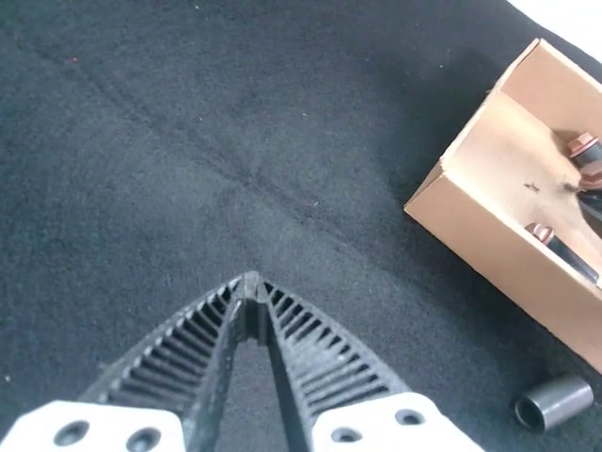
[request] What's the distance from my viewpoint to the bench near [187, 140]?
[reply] 20.5 centimeters.
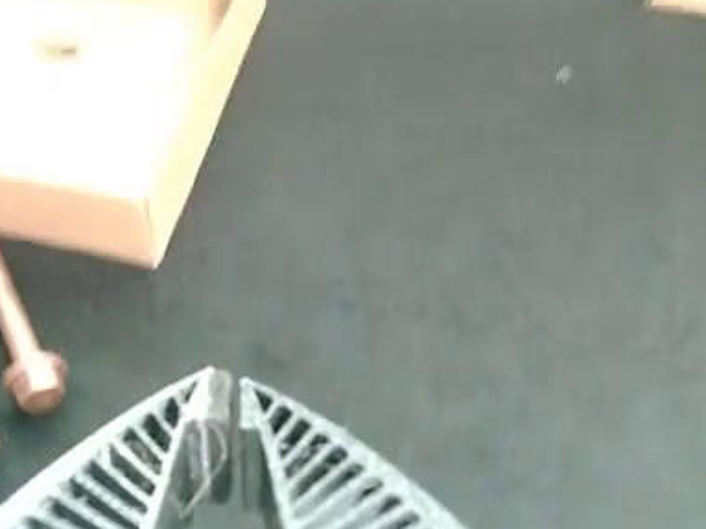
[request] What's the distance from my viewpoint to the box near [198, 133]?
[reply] 31.9 centimeters.
